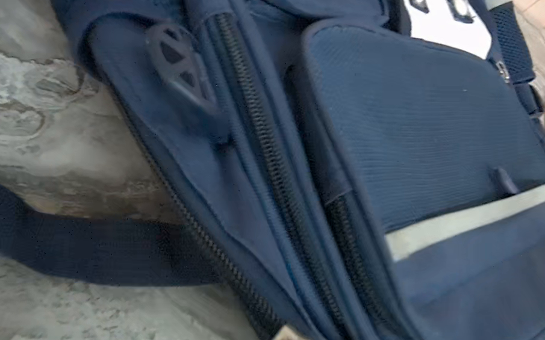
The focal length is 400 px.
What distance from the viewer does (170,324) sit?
0.176 m

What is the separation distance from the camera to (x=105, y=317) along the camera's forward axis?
16.4cm

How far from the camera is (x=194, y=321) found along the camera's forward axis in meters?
0.181

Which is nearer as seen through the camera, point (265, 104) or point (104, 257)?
point (265, 104)

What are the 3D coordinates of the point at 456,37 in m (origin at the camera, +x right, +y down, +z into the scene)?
(0.131, -0.088, 0.280)

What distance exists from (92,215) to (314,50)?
11.1 cm

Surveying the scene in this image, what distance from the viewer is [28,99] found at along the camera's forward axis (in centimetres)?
17.5

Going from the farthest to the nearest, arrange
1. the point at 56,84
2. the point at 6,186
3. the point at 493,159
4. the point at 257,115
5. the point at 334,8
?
the point at 493,159 > the point at 334,8 > the point at 56,84 > the point at 6,186 > the point at 257,115

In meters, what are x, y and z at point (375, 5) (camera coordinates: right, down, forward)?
(0.060, -0.089, 0.231)

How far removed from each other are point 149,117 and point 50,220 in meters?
0.067

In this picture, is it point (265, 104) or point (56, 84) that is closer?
point (265, 104)

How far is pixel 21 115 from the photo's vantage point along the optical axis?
172mm

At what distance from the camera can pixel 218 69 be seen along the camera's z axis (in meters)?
0.145

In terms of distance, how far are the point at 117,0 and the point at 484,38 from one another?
287 mm

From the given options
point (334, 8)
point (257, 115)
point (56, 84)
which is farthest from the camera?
point (334, 8)

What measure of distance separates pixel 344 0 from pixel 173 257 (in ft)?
0.481

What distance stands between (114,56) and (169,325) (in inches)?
4.14

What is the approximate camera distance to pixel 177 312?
0.179 metres

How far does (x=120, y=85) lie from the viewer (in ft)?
0.424

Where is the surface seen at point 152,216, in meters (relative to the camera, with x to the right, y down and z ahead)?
(-0.053, 0.020, 0.186)

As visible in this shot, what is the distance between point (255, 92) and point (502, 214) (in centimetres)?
14.3

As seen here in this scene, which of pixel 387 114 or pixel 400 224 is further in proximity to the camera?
pixel 387 114

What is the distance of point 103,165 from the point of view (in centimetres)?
18.2
